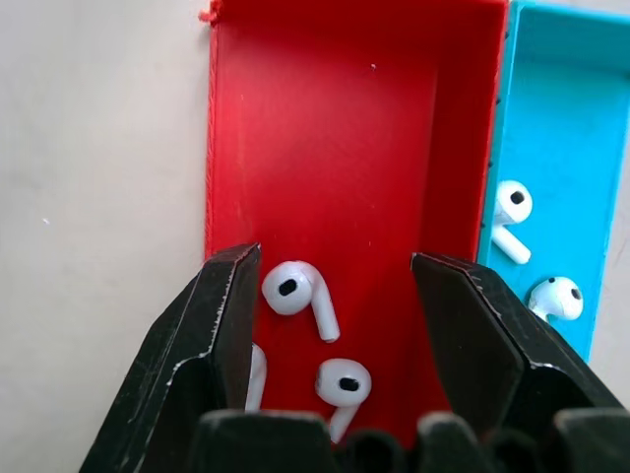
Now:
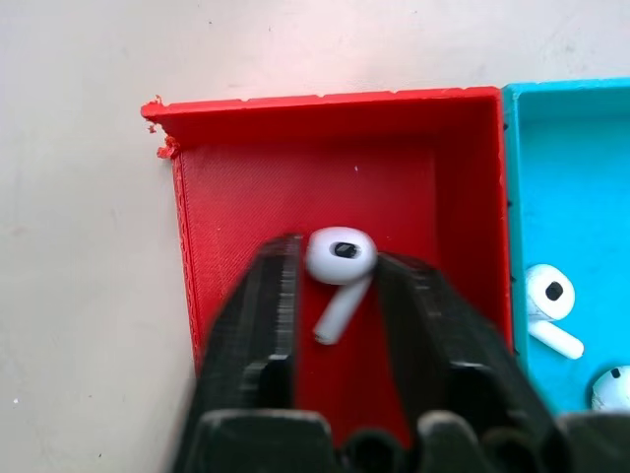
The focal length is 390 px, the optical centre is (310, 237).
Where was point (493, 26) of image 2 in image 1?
out of view
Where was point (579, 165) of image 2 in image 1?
[556, 102]
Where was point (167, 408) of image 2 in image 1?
[176, 249]
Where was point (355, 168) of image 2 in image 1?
[373, 65]
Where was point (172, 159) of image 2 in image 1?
[212, 25]
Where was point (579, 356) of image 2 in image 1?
[525, 262]
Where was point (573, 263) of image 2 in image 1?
[536, 186]
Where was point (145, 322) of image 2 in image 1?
[168, 169]
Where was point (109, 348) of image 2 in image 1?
[132, 187]
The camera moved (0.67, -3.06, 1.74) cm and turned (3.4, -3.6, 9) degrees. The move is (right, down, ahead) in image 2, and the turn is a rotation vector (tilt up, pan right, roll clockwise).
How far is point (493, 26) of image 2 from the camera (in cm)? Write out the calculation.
In image 1: out of view, so can't triangulate
Depth by eye ≈ 11.1 cm
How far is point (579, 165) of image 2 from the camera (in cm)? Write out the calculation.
In image 1: (556, 102)
Lens distortion: small
With the camera's turn undone = (556, 102) rotated by (-3.4, 3.6, -9) degrees = (562, 83)
Disparity in y = 83 - 165 = -82 px
Pixels from centre = 83 - 237 = -154 px
Depth = (focal length * move down - pixels from centre * move ahead) / disparity = (390 * (-3.06) - (-154) * 1.74) / (-82) = (-1193.4 - (-267.96)) / (-82) = -925.44 / (-82) = 11.3 cm
